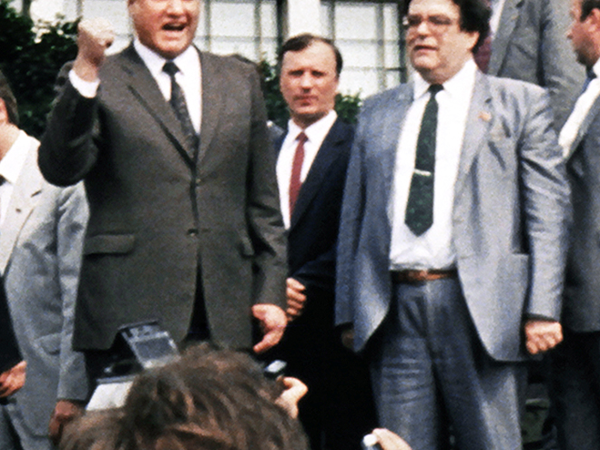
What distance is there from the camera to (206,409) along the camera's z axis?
1.92 metres

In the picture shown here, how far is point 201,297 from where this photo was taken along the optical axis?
17.2 ft

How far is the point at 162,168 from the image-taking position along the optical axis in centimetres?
523

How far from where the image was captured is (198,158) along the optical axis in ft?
17.3

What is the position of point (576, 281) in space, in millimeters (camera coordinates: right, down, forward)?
(883, 181, 5500)

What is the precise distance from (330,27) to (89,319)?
137ft

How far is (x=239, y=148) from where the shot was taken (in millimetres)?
5344

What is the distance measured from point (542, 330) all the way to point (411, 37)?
1087mm

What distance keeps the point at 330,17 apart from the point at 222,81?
137 ft

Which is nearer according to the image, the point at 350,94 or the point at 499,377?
the point at 499,377

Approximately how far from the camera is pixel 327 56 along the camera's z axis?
6.74 meters

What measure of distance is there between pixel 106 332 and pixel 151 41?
0.91 m

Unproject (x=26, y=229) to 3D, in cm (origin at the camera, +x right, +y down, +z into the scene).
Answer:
(-97, 1, 620)

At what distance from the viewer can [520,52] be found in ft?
20.9

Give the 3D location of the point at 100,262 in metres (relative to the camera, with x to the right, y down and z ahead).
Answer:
(-0.59, 0.11, 5.20)

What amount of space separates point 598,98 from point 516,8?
815 mm

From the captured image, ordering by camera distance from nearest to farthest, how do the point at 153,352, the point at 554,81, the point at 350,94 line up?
the point at 153,352 < the point at 554,81 < the point at 350,94

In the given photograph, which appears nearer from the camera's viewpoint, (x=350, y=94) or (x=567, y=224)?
(x=567, y=224)

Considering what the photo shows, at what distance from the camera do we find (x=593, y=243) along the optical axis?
18.1ft

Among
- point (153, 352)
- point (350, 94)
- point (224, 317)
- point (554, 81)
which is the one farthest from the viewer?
point (350, 94)

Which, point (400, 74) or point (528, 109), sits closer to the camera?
point (528, 109)

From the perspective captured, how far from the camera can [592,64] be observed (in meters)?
5.86

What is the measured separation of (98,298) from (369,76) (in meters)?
40.5
